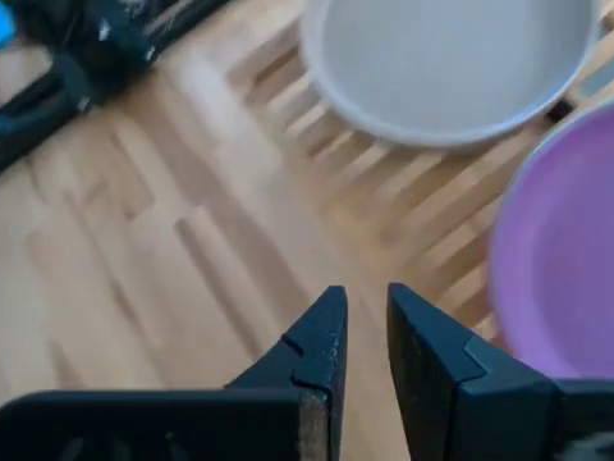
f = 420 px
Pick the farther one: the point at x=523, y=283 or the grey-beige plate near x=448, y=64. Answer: grey-beige plate near x=448, y=64
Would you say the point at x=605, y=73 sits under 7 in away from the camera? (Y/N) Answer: N
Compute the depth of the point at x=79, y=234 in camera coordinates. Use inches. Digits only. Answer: 20.8
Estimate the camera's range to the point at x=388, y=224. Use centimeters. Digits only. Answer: 27.4
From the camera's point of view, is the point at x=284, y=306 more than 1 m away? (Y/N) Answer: N
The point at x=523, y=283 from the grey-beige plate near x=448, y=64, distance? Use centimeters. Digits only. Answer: 15.5
